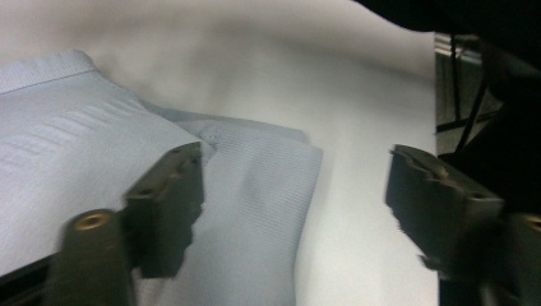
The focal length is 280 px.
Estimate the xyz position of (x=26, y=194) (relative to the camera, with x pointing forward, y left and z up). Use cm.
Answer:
(14.3, 12.7, -2.1)

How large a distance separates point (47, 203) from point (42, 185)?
0.037 ft

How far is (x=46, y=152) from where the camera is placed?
15.3 cm

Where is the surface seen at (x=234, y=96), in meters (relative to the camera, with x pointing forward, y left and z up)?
(0.189, 0.025, 0.039)

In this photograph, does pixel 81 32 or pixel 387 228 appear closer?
pixel 387 228

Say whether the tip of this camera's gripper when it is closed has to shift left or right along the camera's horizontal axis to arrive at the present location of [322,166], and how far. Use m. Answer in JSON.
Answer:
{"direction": "right", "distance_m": 0.023}

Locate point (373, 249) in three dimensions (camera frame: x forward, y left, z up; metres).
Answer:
(0.160, -0.059, -0.056)

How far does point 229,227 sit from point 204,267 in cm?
2.3

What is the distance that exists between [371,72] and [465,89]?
920 millimetres

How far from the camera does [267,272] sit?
0.483 feet

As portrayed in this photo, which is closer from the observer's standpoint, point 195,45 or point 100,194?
point 100,194

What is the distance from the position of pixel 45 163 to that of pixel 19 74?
7.4cm

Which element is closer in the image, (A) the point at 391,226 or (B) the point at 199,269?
(B) the point at 199,269

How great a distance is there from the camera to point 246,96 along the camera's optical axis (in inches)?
7.49

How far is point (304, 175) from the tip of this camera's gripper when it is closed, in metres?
0.058

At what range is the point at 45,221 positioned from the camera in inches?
5.43

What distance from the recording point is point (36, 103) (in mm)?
167

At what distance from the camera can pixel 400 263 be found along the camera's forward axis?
158mm

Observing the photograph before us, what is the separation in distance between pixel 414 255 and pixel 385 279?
23 mm

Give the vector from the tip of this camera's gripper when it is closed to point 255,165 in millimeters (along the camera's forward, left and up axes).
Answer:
(53, 19, 0)

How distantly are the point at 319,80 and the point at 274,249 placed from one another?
0.120 m

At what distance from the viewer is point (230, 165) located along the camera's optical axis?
0.164 metres

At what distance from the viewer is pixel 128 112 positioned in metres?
0.167

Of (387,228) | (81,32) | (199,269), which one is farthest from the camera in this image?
(81,32)

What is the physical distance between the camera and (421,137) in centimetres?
19.0

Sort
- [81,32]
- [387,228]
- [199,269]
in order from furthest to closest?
[81,32], [387,228], [199,269]

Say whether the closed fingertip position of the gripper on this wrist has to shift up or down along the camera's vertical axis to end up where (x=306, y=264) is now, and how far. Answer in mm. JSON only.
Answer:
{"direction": "down", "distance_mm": 55}
